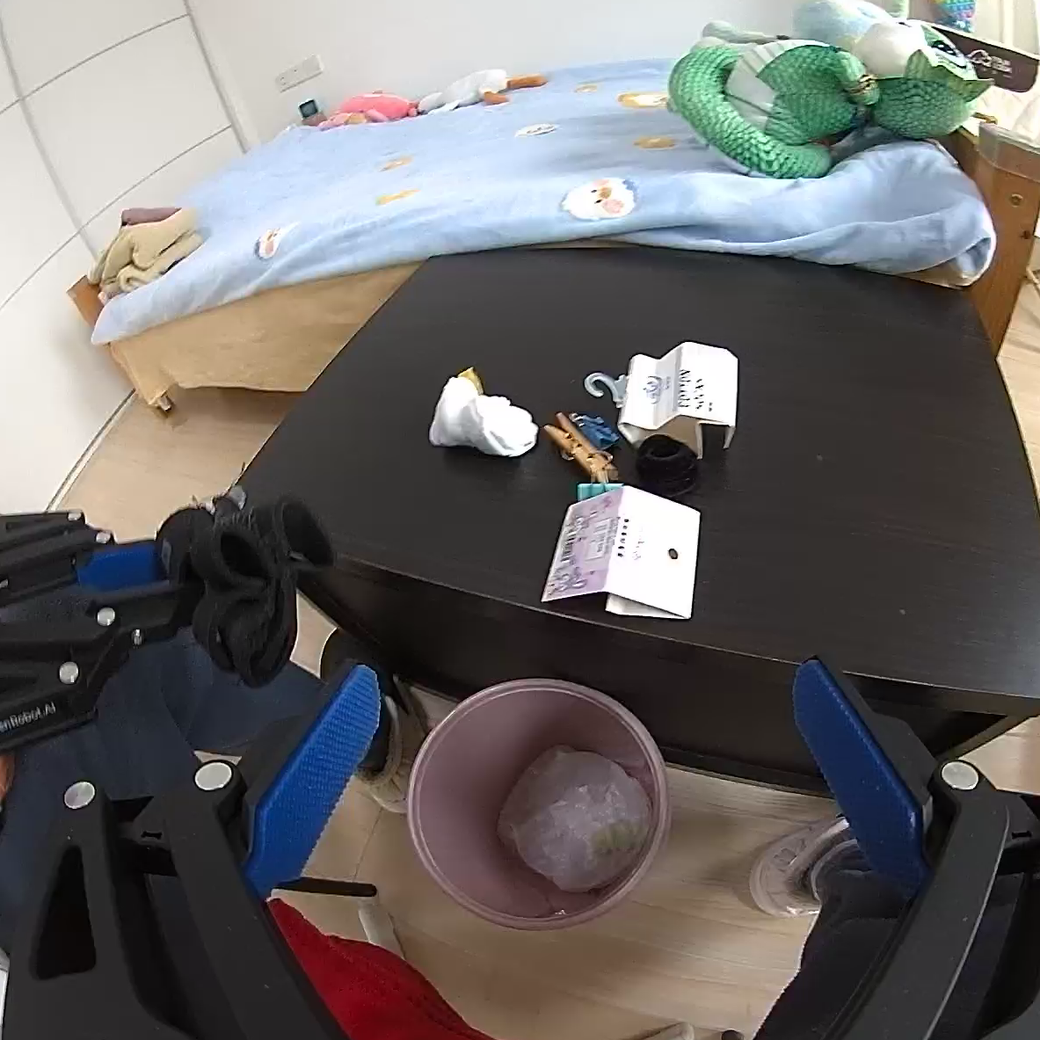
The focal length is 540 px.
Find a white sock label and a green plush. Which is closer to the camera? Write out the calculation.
White sock label: pixel (680, 396), depth ≈ 29.8 cm
Green plush: pixel (795, 98), depth ≈ 41.8 cm
Depths: 29.8 < 41.8
Closer to the camera: white sock label
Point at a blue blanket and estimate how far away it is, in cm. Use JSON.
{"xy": [540, 177], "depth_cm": 59.3}
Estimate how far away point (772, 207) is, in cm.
43.6
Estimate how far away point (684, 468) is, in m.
0.299
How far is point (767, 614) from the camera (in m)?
0.252
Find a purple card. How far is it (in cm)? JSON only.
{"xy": [628, 555], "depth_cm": 26.3}
